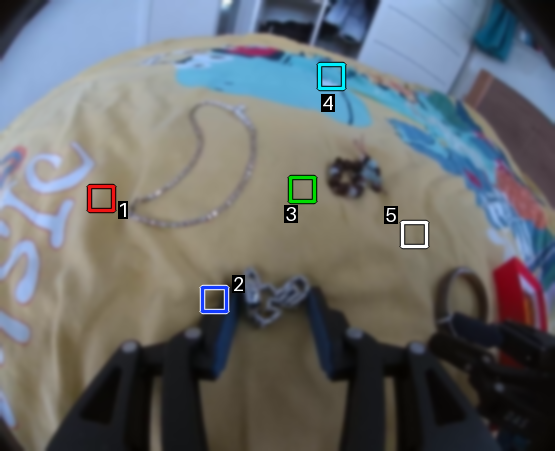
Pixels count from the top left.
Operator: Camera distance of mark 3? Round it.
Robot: about 15 cm
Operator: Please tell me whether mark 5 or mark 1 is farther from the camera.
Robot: mark 5
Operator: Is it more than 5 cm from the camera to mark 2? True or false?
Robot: true
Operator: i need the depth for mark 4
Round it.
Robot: about 40 cm
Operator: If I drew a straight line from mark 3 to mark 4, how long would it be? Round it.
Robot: about 42 cm
